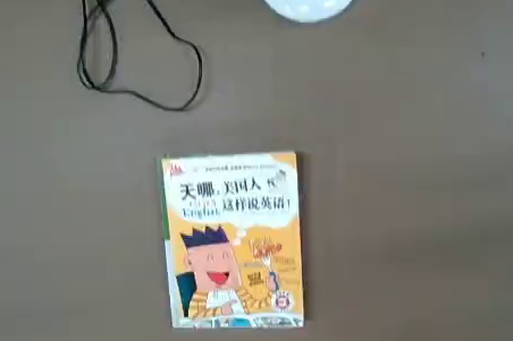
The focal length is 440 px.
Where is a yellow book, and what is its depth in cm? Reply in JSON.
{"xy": [233, 239], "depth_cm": 57.6}
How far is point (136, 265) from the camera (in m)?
0.619
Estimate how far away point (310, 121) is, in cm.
57.0
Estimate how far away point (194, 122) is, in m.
0.579
